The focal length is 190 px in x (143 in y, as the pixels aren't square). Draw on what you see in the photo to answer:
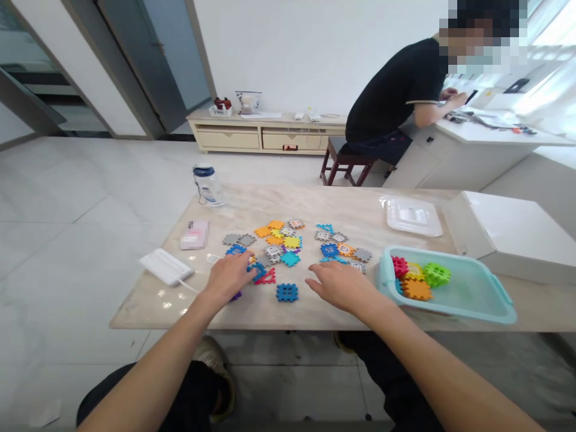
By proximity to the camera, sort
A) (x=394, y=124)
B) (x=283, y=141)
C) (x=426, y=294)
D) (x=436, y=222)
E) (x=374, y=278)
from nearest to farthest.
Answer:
(x=426, y=294), (x=374, y=278), (x=436, y=222), (x=394, y=124), (x=283, y=141)

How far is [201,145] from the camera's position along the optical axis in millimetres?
1854

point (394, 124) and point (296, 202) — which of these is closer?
point (296, 202)

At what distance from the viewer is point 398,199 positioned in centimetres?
83.9

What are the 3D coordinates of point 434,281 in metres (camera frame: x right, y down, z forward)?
(0.381, 0.225, 0.497)

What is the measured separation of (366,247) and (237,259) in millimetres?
413

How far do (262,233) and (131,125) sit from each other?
2.401m

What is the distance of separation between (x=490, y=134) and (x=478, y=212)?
1.918 ft

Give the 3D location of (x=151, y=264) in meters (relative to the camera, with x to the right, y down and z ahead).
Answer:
(-0.375, 0.175, 0.527)

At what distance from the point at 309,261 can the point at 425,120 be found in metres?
0.989

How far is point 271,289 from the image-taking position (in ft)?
1.682

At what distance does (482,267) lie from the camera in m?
0.466

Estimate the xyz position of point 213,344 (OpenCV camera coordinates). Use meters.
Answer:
(-0.288, 0.656, 0.749)

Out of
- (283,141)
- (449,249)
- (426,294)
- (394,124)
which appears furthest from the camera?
(283,141)

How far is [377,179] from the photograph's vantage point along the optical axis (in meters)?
1.782

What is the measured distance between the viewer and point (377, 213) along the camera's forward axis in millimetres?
759

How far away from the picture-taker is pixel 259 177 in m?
1.767

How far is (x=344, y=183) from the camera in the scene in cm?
172.3

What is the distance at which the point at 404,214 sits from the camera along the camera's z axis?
2.485ft

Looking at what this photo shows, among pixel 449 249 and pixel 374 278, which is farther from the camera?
pixel 449 249

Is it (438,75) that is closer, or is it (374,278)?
(374,278)

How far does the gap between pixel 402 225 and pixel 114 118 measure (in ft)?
9.095

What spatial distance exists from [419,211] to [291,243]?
56.6 cm
